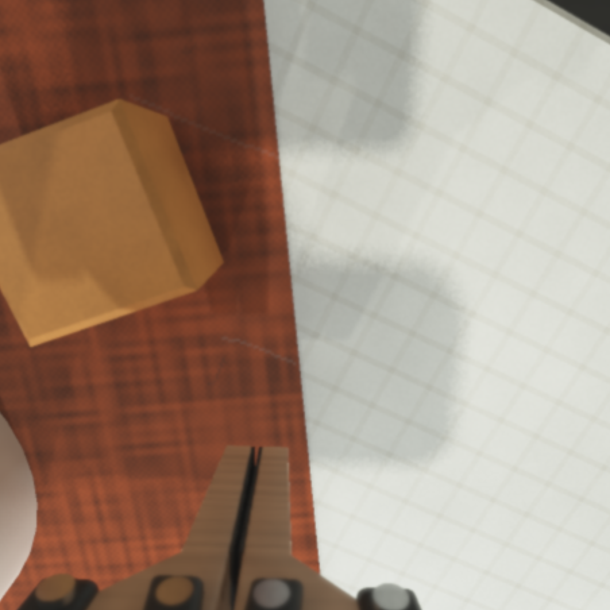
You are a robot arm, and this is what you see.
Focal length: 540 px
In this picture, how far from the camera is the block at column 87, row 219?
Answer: 8.7 cm.
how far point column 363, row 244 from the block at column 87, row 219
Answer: 5.9 cm.
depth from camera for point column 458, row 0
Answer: 10.9 cm.
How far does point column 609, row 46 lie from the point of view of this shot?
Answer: 11.0 cm.
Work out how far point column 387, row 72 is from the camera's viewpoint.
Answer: 11.2 cm.
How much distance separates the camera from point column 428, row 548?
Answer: 14.0 cm.
